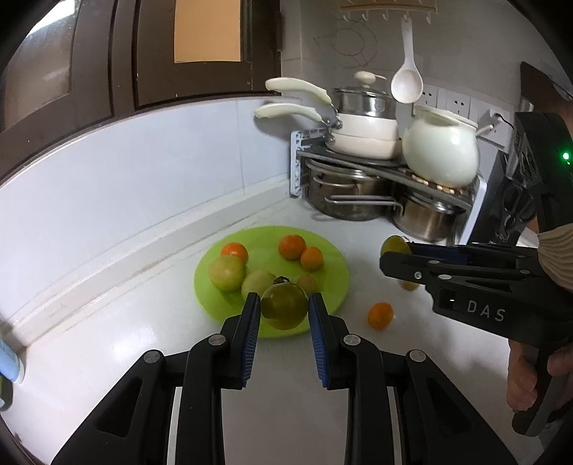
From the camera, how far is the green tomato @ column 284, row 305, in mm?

That's 119 mm.

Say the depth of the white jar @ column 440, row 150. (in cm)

It's roughly 26 cm from the lens.

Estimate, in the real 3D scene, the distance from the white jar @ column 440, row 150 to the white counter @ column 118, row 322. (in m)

About 0.56 m.

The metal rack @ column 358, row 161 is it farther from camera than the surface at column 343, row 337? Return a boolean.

True

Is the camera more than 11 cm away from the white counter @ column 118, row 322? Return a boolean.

True

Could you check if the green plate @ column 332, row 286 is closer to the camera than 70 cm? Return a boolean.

True

